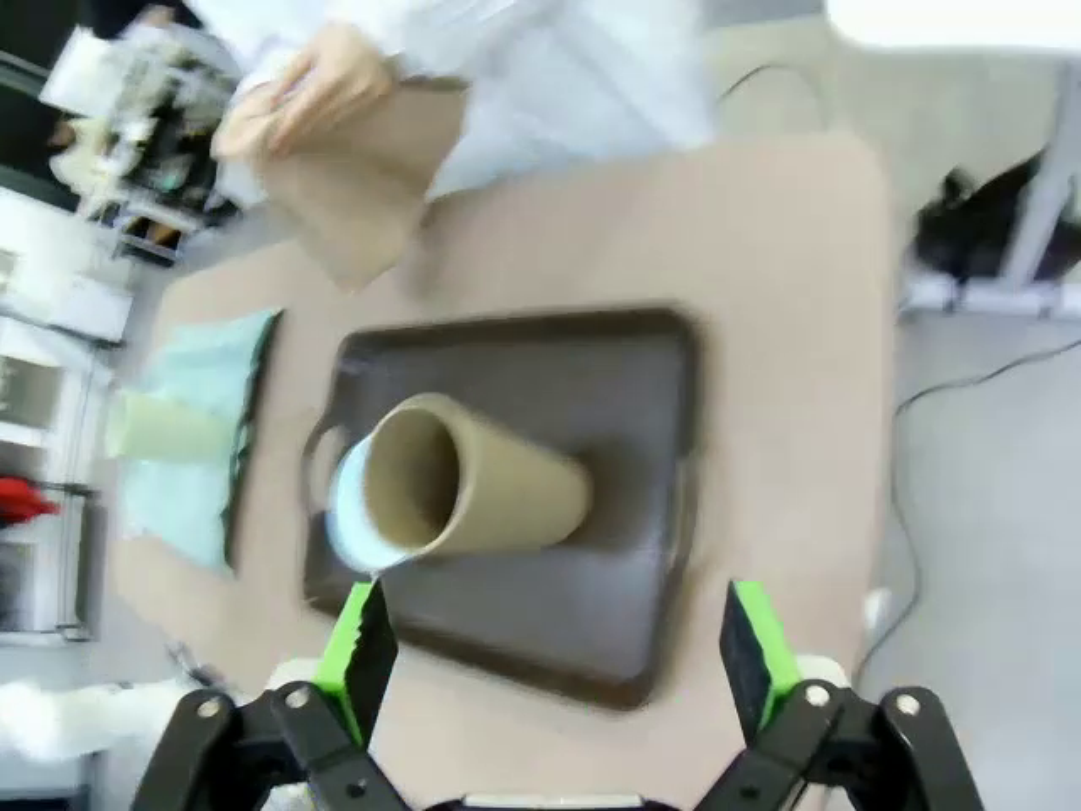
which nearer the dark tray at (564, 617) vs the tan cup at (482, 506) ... tan cup
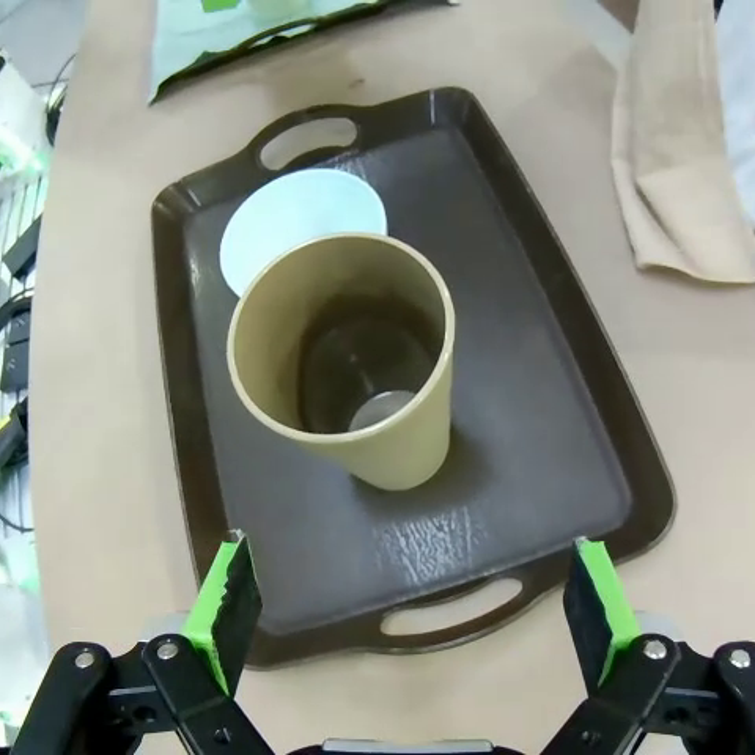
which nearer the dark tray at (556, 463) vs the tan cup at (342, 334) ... tan cup
